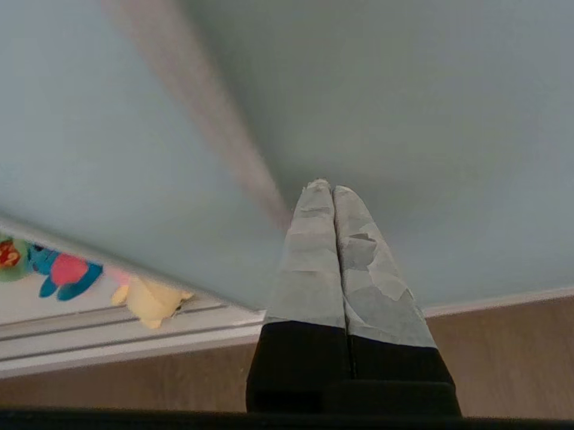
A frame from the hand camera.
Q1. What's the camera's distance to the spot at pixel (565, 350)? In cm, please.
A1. 73.3 cm.

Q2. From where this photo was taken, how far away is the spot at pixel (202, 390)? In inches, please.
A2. 31.8 in.

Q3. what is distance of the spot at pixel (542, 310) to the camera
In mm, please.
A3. 764 mm.

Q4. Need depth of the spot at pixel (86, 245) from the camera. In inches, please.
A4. 11.0 in.

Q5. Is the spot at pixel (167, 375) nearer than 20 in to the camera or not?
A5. No.

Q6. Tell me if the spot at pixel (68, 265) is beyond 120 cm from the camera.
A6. No.

